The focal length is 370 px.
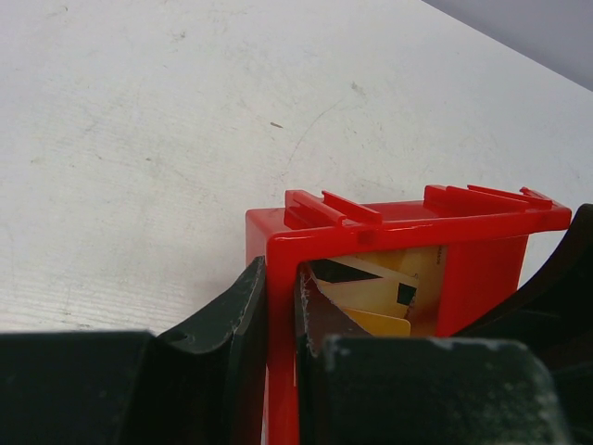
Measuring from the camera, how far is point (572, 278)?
0.497 ft

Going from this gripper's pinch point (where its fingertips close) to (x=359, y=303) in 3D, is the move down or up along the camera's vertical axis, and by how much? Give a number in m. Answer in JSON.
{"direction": "down", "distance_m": 0.027}

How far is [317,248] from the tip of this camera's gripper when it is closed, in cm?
3.3

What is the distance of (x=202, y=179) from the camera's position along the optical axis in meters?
0.292

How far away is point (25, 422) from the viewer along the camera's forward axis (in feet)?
0.095

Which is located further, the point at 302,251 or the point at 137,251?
the point at 137,251

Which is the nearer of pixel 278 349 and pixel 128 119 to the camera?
pixel 278 349

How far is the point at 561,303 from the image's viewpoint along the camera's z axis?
0.153 m

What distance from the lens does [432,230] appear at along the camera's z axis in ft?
0.450

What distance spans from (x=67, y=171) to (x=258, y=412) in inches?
8.91

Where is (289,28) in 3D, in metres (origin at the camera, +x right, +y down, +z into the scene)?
(-0.006, -0.227, 0.414)

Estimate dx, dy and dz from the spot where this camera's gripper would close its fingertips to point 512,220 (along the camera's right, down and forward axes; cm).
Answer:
(9.6, -2.0, 0.1)

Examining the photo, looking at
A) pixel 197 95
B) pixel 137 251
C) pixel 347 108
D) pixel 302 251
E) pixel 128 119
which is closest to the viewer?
pixel 302 251

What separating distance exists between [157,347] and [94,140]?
278mm

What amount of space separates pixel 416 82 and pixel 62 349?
0.513 meters

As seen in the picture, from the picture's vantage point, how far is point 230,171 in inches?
12.03

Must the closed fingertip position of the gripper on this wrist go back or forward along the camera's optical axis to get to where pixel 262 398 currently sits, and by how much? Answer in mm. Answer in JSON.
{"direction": "back", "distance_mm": 23}

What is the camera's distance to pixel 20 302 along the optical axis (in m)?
0.211

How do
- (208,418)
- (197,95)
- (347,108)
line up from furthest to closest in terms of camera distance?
(347,108) → (197,95) → (208,418)

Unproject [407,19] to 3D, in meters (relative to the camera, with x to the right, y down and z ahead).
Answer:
(0.165, -0.302, 0.527)

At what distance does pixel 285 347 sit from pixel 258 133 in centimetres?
24.4

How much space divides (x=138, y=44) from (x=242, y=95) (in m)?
0.100

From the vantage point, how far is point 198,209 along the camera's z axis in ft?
0.921

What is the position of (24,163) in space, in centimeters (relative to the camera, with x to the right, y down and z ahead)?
(-18.3, -4.3, 24.4)

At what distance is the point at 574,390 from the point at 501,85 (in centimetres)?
57.1

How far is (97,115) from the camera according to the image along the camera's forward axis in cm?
27.9

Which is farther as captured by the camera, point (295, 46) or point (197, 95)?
point (295, 46)
